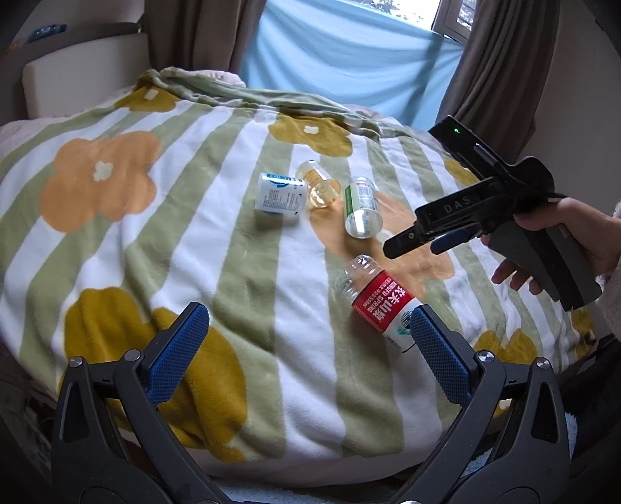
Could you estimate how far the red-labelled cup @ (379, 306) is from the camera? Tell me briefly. The depth is 10 inches.
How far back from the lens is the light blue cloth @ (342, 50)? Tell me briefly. About 35 inches from the camera.
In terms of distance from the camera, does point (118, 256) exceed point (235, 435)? yes
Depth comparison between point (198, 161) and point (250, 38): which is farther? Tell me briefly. Point (250, 38) is more distant.
